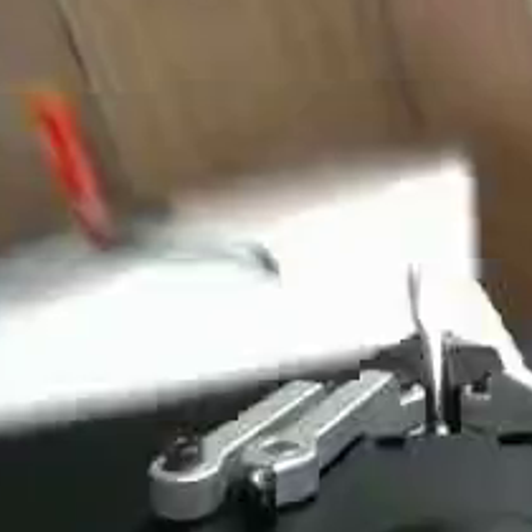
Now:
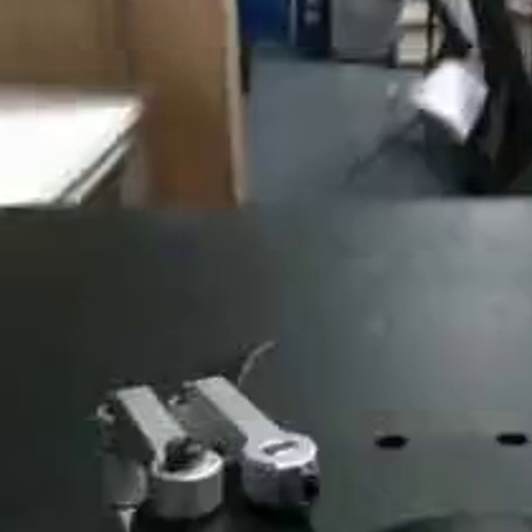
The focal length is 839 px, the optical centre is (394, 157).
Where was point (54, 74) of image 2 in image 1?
[345, 131]
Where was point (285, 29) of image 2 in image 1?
hidden
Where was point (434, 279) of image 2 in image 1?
out of view
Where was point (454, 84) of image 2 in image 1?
out of view
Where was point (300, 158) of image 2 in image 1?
out of view
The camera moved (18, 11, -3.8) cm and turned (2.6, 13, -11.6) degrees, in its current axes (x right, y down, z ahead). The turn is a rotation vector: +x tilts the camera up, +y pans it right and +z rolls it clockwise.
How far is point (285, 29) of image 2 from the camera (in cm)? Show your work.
Same point in image 1: hidden, so can't triangulate
Estimated depth: about 725.0 cm
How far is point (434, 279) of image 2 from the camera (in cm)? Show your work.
Same point in image 1: out of view, so can't triangulate
Estimated depth: about 52.8 cm
